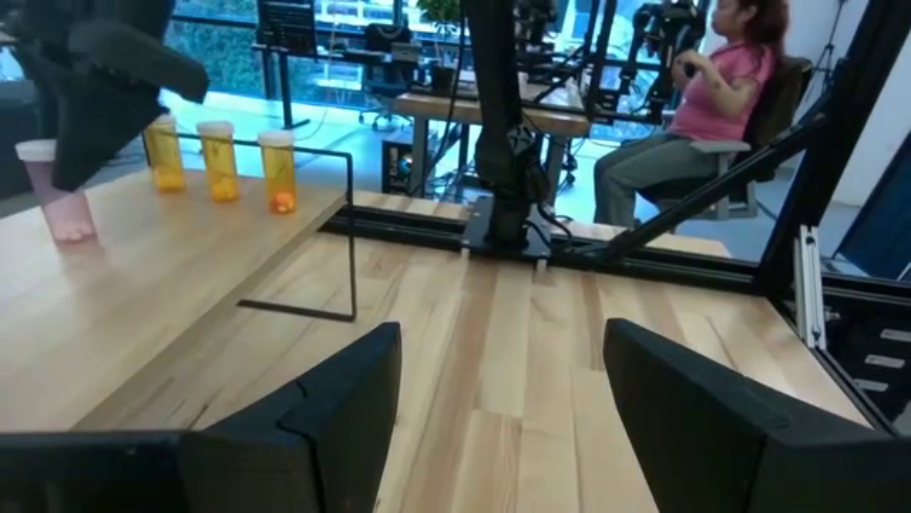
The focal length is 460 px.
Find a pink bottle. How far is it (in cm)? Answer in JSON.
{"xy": [66, 214], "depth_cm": 29.0}
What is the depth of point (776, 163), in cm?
54.9
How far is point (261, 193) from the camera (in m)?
0.411
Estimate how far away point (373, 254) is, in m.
0.648
